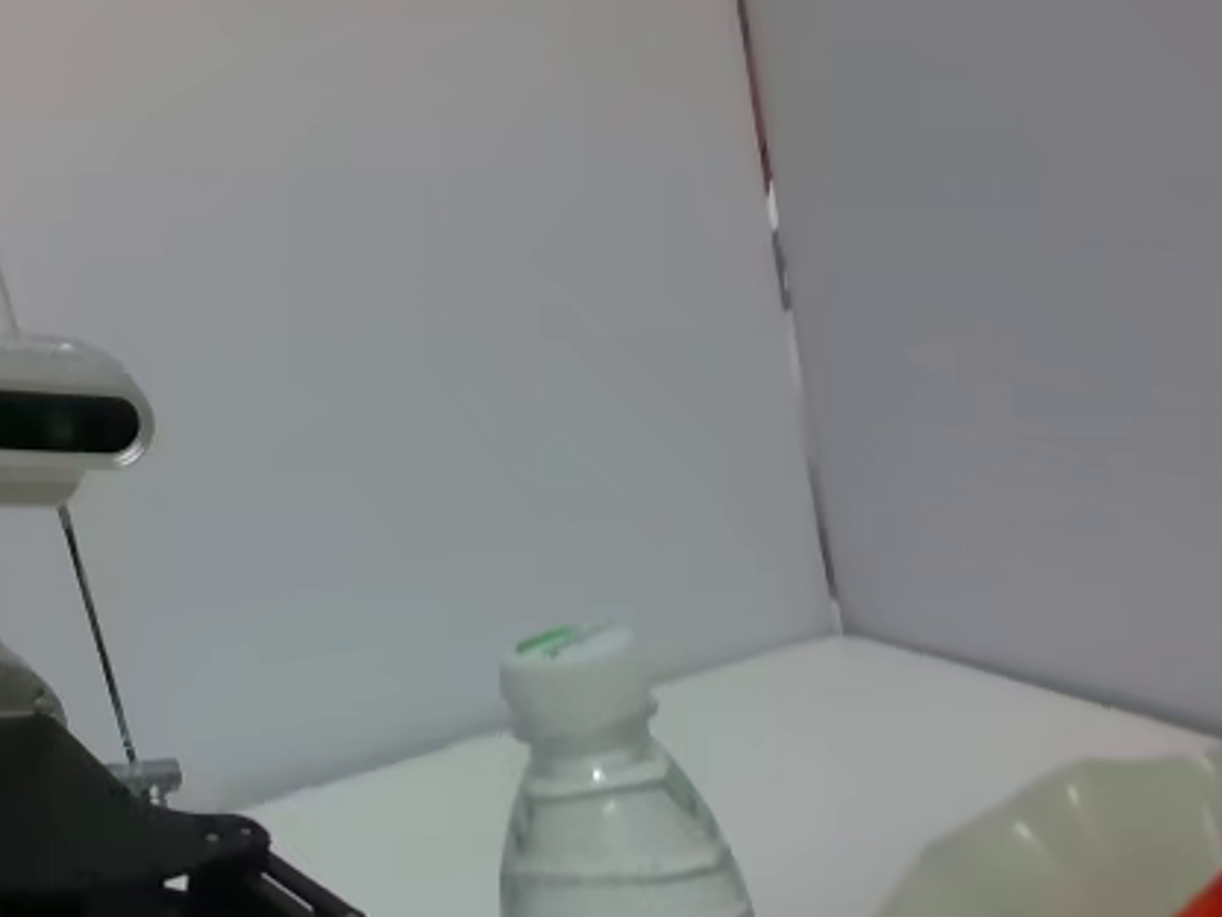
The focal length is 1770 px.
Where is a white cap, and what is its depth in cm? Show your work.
Location: (571, 677)
Endpoints: (505, 698), (641, 662)
Size in the image = √((641 - 505)² + (698 - 662)²) = 141 px
True size ≈ 3.1 cm
Distance from the camera = focal length · true size / size in the image = 1770 · 3.1 / 141 = 38.9 cm
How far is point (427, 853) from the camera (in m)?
0.82
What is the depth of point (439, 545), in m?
0.95
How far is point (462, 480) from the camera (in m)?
0.95
